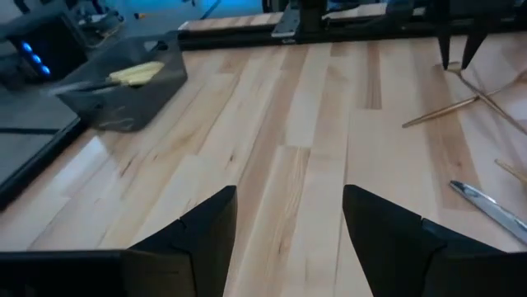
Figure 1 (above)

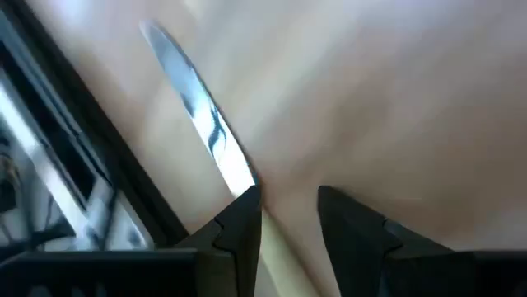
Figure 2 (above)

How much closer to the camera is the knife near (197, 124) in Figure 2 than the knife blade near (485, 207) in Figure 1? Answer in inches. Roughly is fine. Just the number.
4
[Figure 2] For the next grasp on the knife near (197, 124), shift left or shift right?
left
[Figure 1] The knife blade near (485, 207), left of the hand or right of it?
right
